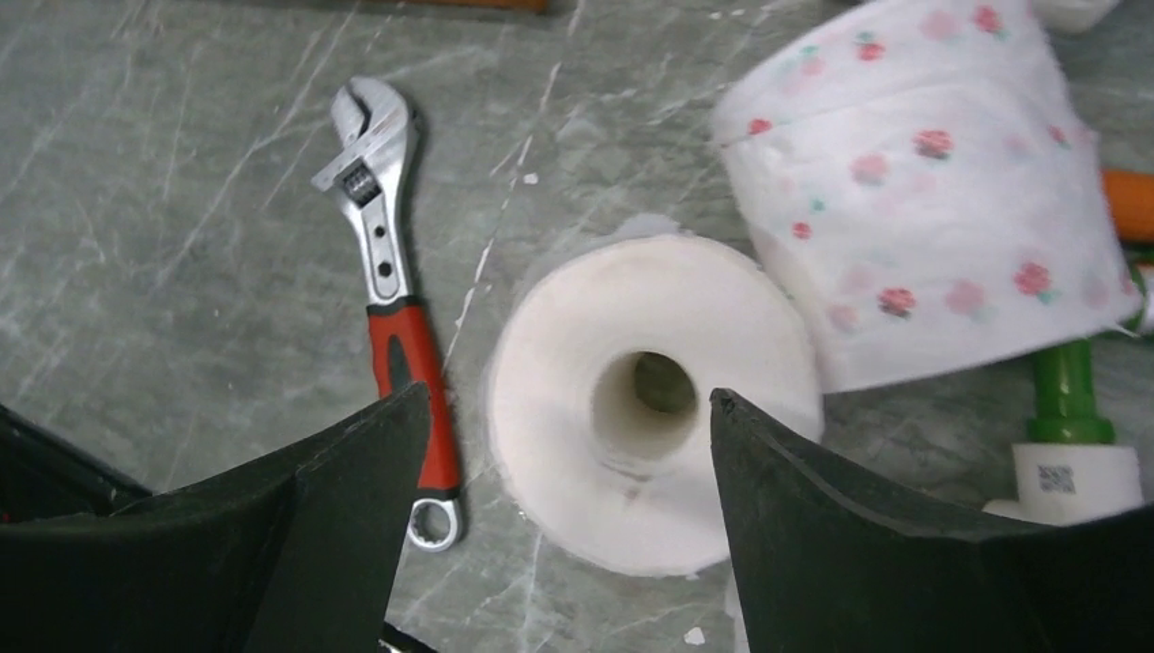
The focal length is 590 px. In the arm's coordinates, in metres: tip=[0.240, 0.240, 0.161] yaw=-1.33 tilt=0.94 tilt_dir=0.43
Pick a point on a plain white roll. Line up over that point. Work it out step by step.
Plain white roll: pixel (603, 459)
Going straight down, the gripper lands at: (610, 385)
Gap right in the image ≈ -0.002 m
Gap up in the image ≈ -0.024 m
Image right, in the arm's axes = (cos(yaw), sin(yaw)) = (cos(-1.33), sin(-1.33)) = (0.238, -0.971)
Image up, in the arm's axes = (-sin(yaw), cos(yaw)) = (0.971, 0.238)
Move = gap right * image right + gap up * image up = -0.002 * (0.238, -0.971) + (-0.024) * (0.971, 0.238) = (-0.024, -0.004) m
New position = tip + move = (0.240, 0.240) + (-0.024, -0.004) = (0.216, 0.236) m
Distance to move = sqrt((-0.024)^2 + (-0.004)^2) = 0.024 m
Lined up to begin with (within 0.02 m)? 0.024 >= 0.02, so no
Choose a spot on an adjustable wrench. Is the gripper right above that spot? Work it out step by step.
Adjustable wrench: pixel (362, 177)
Going straight down, the gripper lands at: (610, 385)
Gap right in the image ≈ -0.154 m
Gap up in the image ≈ 0.105 m
Image right, in the arm's axes = (cos(yaw), sin(yaw)) = (cos(-1.33), sin(-1.33)) = (0.238, -0.971)
Image up, in the arm's axes = (-sin(yaw), cos(yaw)) = (0.971, 0.238)
Move = gap right * image right + gap up * image up = -0.154 * (0.238, -0.971) + 0.105 * (0.971, 0.238) = (0.065, 0.175) m
New position = tip + move = (0.240, 0.240) + (0.065, 0.175) = (0.305, 0.415) m
Distance to move = sqrt(0.065^2 + 0.175^2) = 0.187 m
Lined up (within 0.02 m)? 0.187 >= 0.02, so no
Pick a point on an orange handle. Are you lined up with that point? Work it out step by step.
Orange handle: pixel (1127, 187)
Going straight down, the gripper lands at: (610, 385)
Gap right in the image ≈ 0.191 m
Gap up in the image ≈ 0.077 m
Image right, in the arm's axes = (cos(yaw), sin(yaw)) = (cos(-1.33), sin(-1.33)) = (0.238, -0.971)
Image up, in the arm's axes = (-sin(yaw), cos(yaw)) = (0.971, 0.238)
Move = gap right * image right + gap up * image up = 0.191 * (0.238, -0.971) + 0.077 * (0.971, 0.238) = (0.120, -0.167) m
New position = tip + move = (0.240, 0.240) + (0.120, -0.167) = (0.360, 0.073) m
Distance to move = sqrt(0.120^2 + (-0.167)^2) = 0.206 m
Lined up (within 0.02 m)? 0.206 >= 0.02, so no
